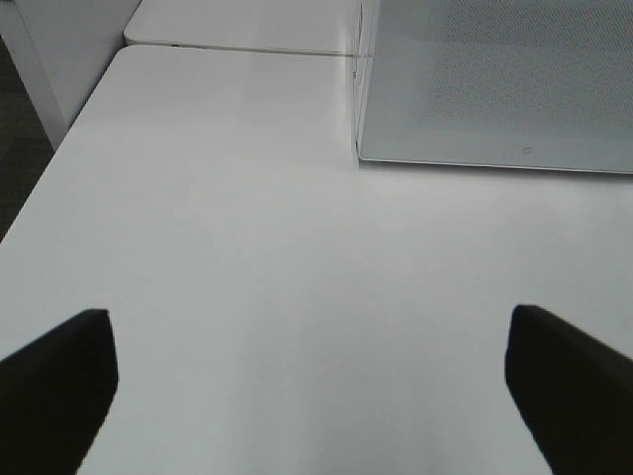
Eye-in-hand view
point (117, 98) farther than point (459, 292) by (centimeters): 18.0
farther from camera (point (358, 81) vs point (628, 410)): point (358, 81)
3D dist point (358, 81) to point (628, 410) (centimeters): 49.8
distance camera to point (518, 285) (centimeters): 42.1
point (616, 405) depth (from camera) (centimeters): 8.3
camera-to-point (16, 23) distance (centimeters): 46.7
